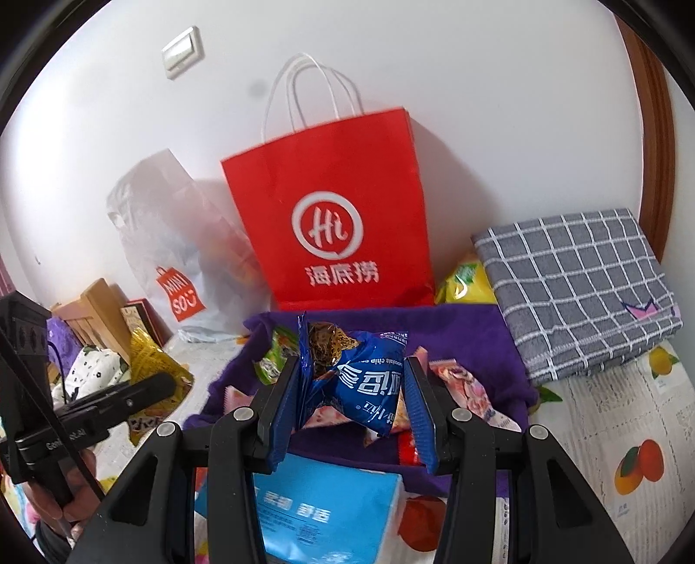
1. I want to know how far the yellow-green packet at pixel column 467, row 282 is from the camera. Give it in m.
In this image, the depth of the yellow-green packet at pixel column 467, row 282 is roughly 0.329m.
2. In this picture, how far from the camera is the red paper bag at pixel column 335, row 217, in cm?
The z-distance from the camera to the red paper bag at pixel column 335, row 217 is 29.1cm.
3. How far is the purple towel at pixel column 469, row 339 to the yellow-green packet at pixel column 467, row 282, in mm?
The yellow-green packet at pixel column 467, row 282 lies at a distance from the purple towel at pixel column 469, row 339 of about 78mm.
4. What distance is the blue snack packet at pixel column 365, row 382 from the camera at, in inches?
The camera is separated from the blue snack packet at pixel column 365, row 382 by 4.1in.
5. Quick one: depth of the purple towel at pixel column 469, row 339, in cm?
The z-distance from the camera to the purple towel at pixel column 469, row 339 is 29.3cm.
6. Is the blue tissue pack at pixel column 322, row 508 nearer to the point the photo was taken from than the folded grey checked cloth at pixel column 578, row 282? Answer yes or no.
yes
